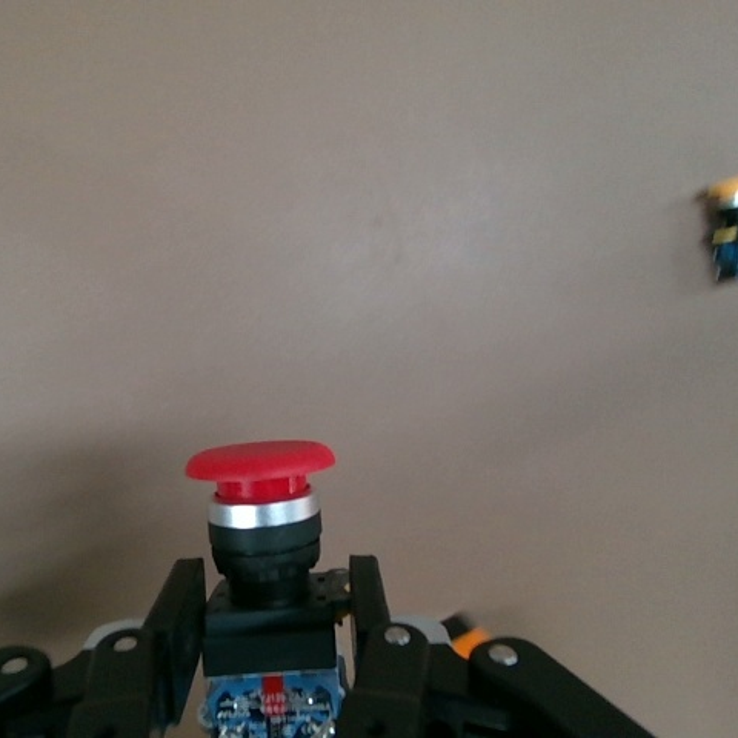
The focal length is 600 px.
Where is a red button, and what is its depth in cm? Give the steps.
Position in the image: (260, 472)
Endpoints: (191, 476), (322, 469)
Span in the image = sqrt((322 - 191)^2 + (476 - 469)^2) = 131 px
Actual span ≈ 3.3 cm
Distance from the camera = focal length * actual span / span in the image = 600 * 3.3 / 131 = 15.1 cm
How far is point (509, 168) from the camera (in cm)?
46.7
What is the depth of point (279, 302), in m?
0.448
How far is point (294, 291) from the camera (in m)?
0.449
